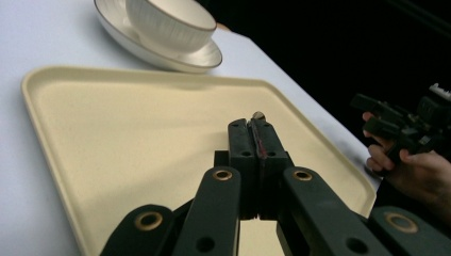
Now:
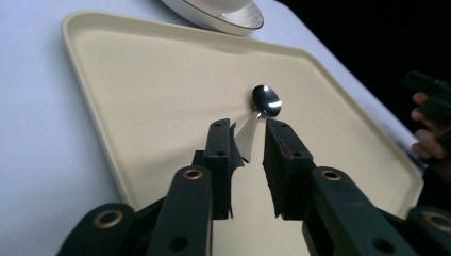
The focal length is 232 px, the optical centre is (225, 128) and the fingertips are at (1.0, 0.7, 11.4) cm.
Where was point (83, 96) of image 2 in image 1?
[42, 150]
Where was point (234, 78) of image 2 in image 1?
[196, 114]
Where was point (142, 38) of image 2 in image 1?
[103, 86]
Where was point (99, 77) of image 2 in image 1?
[59, 128]
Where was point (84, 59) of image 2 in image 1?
[44, 111]
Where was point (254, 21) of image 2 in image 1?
[213, 59]
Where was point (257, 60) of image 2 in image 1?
[219, 94]
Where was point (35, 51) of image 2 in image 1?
out of view
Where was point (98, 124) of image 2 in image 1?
[55, 176]
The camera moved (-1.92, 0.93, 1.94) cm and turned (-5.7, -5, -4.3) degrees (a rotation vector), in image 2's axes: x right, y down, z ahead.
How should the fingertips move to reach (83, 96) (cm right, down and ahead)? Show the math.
In image 1: (42, 150)
Lens distortion: small
Corrected for the turn = (42, 150) rotated by (5.7, 5, 4.3) degrees = (73, 114)
Parallax in y = 114 - 96 = 18 px
Pixels from centre = 114 - 128 = -14 px
Depth = (focal length * move down - pixels from centre * move ahead) / parallax = (232 * 0.93 - (-14) * 1.94) / 18 = (215.76 - (-27.16)) / 18 = 242.92 / 18 = 13.5 cm
Right of the camera = (x - centre x) * depth / focal length = (83 - 225) * 13.5 / 232 = -8.3 cm
Down from the camera = (y - centre y) * depth / focal length = (96 - 128) * 13.5 / 232 = -1.9 cm
Offset = (right, down, depth) - fingertips = (-8.3, -1.9, 13.5) - (1.0, 0.7, 11.4) = (-9.3, -2.6, 2.1) cm
Between the fingers? no
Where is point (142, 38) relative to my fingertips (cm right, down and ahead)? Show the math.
In image 1: (103, 86)
Lens distortion: small
Corrected for the turn = (103, 86) rotated by (5.7, 5, 4.3) degrees = (129, 56)
Parallax in y = 56 - 38 = 18 px
Pixels from centre = 56 - 128 = -72 px
Depth = (focal length * move down - pixels from centre * move ahead) / parallax = (232 * 0.93 - (-72) * 1.94) / 18 = (215.76 - (-139.68)) / 18 = 355.44 / 18 = 19.7 cm
Right of the camera = (x - centre x) * depth / focal length = (142 - 225) * 19.7 / 232 = -7.0 cm
Down from the camera = (y - centre y) * depth / focal length = (38 - 128) * 19.7 / 232 = -7.6 cm
Offset = (right, down, depth) - fingertips = (-7.0, -7.6, 19.7) - (1.0, 0.7, 11.4) = (-8.0, -8.3, 8.3) cm
Between the fingers? no
